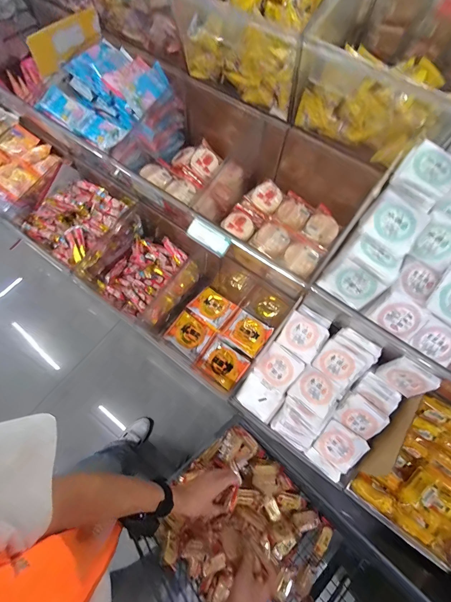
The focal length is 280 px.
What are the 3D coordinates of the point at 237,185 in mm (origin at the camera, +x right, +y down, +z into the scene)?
(32, -313, 759)

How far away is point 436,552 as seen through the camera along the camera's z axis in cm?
57.2

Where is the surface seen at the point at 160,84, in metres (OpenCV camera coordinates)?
(-0.157, -0.522, 0.675)

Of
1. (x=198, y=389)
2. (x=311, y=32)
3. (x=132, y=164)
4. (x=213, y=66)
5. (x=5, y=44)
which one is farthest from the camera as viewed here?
(x=198, y=389)

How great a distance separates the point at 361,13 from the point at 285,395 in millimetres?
845

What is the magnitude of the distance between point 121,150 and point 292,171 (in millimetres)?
445

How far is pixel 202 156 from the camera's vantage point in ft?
2.47

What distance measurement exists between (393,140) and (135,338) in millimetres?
1286

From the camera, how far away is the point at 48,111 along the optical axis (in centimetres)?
68.2

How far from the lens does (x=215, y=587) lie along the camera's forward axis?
0.74 meters

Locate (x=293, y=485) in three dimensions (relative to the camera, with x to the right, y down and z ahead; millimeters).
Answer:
(206, 557, 847)

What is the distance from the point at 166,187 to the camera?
0.71m

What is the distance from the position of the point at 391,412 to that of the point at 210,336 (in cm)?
48.9

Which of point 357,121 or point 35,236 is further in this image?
point 35,236

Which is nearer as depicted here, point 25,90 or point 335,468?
point 335,468

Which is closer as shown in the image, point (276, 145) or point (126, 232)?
point (276, 145)

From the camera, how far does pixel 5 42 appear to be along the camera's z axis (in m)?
0.80

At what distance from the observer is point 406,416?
571mm

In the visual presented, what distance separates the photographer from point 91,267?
806 millimetres

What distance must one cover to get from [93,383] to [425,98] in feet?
5.16

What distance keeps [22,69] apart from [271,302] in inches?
40.67

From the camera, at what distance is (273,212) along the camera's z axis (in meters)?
0.72

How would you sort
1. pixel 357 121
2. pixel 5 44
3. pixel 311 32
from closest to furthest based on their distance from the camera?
pixel 311 32
pixel 357 121
pixel 5 44
